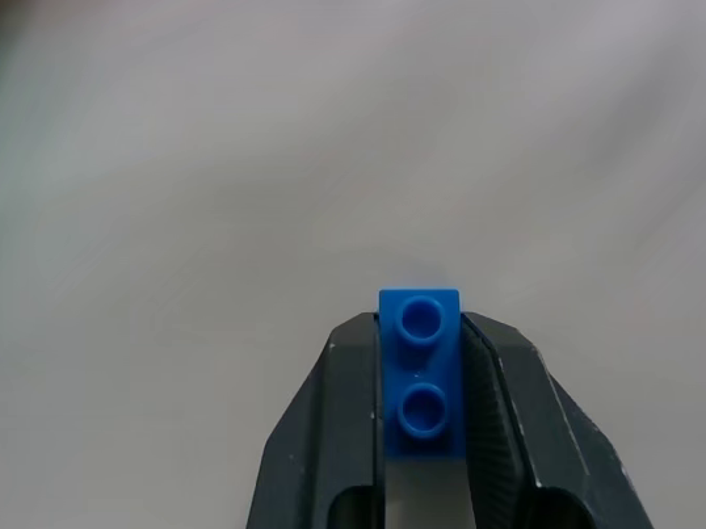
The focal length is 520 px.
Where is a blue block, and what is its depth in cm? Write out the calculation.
Pixel: (417, 317)
Edge pixels: (418, 289), (425, 457)
Size in the image = √((425 − 418)² + (457 − 289)²) = 168 px
Real size ≈ 2.9 cm
Depth = focal length × real size / size in the image = 520 × 2.9 / 168 = 9.0 cm
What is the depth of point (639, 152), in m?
0.119
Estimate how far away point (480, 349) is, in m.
0.080
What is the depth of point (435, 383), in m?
0.089
